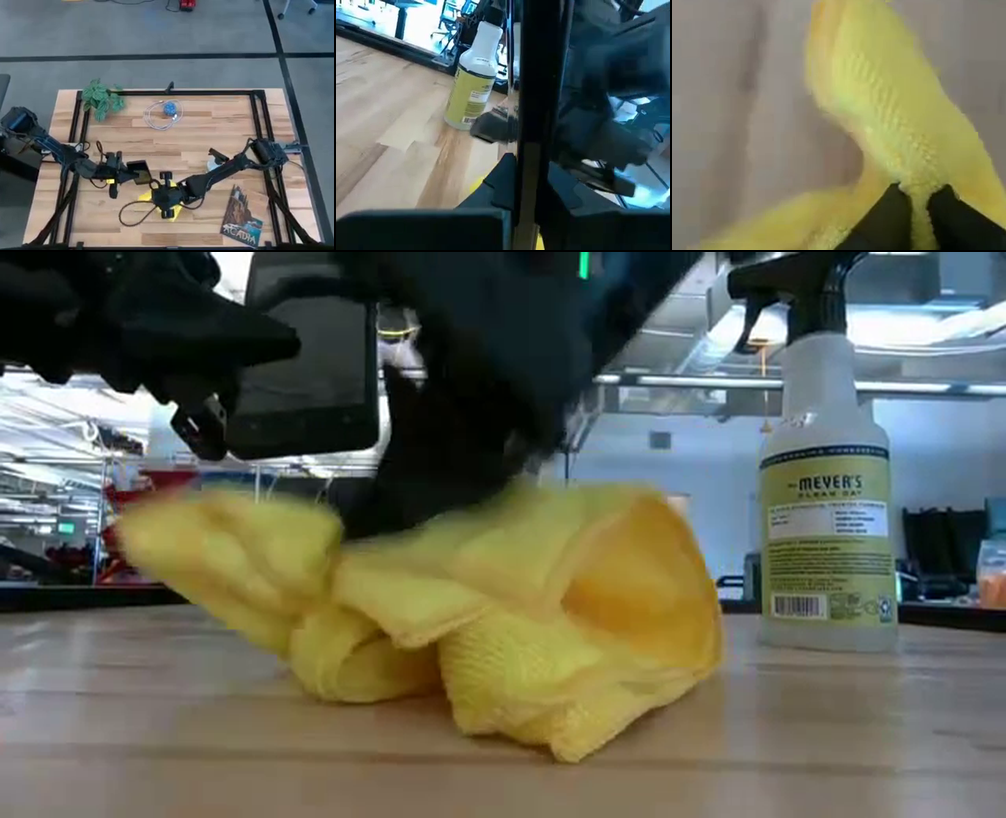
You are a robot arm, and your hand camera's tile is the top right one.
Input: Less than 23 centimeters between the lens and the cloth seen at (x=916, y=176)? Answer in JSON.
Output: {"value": true}
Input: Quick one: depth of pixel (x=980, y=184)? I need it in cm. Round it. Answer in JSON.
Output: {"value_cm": 10}
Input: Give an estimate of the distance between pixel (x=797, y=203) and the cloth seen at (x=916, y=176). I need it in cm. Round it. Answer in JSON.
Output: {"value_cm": 5}
